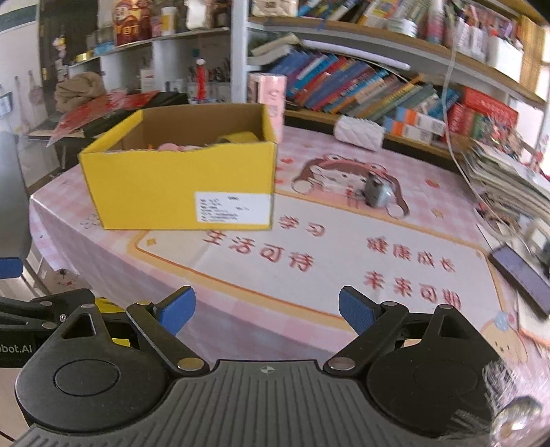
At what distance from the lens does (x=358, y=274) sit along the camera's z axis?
270 millimetres

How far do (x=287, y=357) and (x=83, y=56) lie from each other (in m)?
1.55

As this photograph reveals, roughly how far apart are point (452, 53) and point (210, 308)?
28.79 inches

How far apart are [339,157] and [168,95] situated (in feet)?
2.13

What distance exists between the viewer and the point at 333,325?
220mm

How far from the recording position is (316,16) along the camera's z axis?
521 millimetres

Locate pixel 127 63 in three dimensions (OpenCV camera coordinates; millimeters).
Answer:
(-708, -845, 977)

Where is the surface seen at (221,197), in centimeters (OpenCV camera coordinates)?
(-4.9, -3.5, 28.5)

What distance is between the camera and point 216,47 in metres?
0.88

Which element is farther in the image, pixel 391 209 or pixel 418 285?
pixel 391 209

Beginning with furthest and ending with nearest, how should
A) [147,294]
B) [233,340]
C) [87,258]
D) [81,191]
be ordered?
[81,191], [87,258], [147,294], [233,340]

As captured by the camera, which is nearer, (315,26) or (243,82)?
(315,26)

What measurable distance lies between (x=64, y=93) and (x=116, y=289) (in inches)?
45.93

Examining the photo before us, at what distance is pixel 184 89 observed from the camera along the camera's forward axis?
92.4 centimetres

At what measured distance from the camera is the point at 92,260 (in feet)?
1.07

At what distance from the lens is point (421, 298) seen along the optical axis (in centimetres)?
24.1

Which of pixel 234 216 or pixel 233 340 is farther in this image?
pixel 234 216

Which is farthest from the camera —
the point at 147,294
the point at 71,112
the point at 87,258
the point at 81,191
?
the point at 71,112

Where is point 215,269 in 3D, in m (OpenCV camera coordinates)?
(-0.053, 0.044, 0.269)

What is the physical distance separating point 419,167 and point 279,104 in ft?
1.21

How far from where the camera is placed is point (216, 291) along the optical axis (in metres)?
0.25

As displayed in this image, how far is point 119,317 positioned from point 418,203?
0.47 metres

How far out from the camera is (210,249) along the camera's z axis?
292 millimetres
